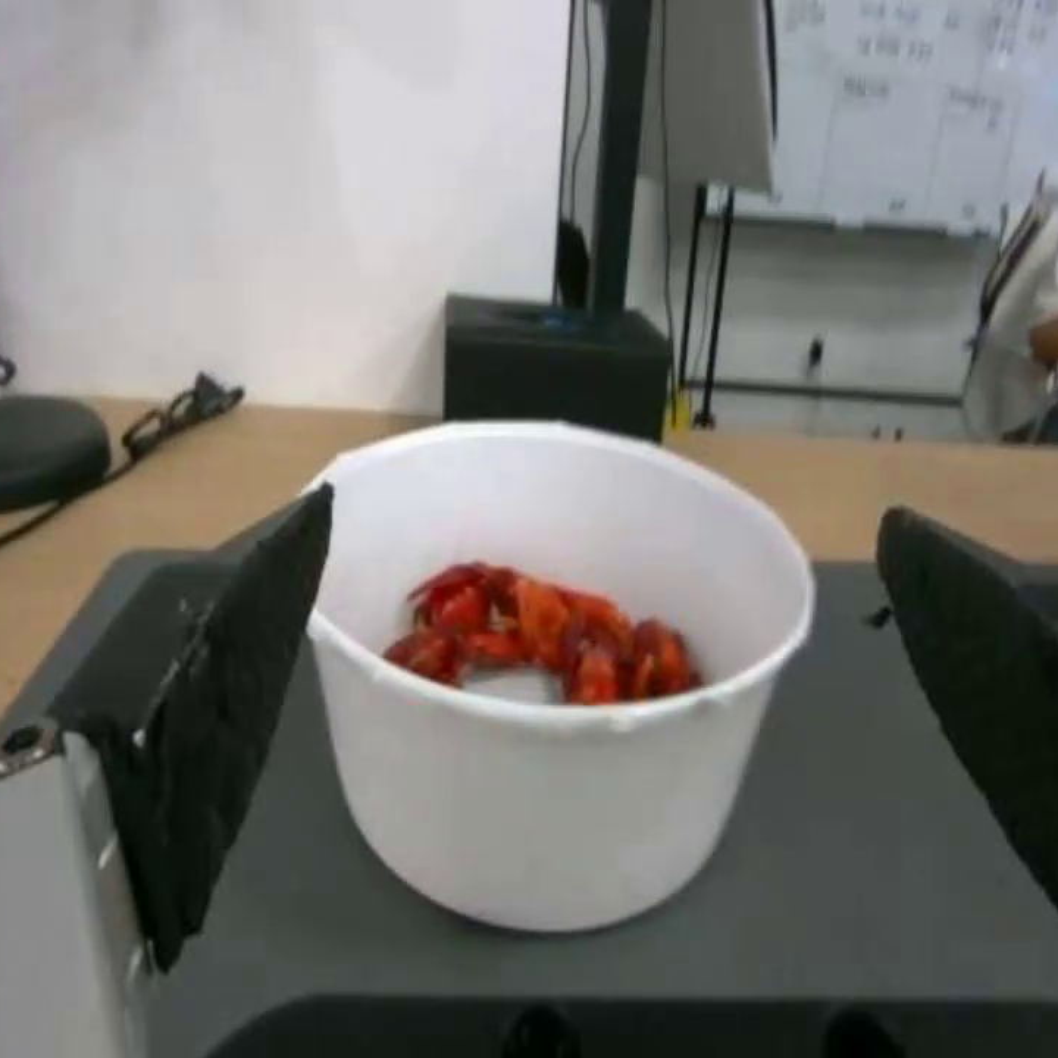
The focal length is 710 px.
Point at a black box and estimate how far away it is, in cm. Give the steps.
Pixel: (520, 357)
Edge pixels: (446, 356), (668, 378)
Span in pixels = sqrt((668 - 446)^2 + (378 - 356)^2) = 223 px
Real span ≈ 20.0 cm
Depth = focal length * real span / span in pixels = 710 * 20.0 / 223 = 63.7 cm
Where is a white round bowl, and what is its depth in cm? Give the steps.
Pixel: (526, 813)
Edge pixels: (321, 677), (776, 677)
Span in pixels = 776 - 321 = 455 px
Real span ≈ 17.1 cm
Depth = focal length * real span / span in pixels = 710 * 17.1 / 455 = 26.7 cm
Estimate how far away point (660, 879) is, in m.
0.293
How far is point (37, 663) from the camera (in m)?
0.385
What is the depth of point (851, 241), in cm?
294.7
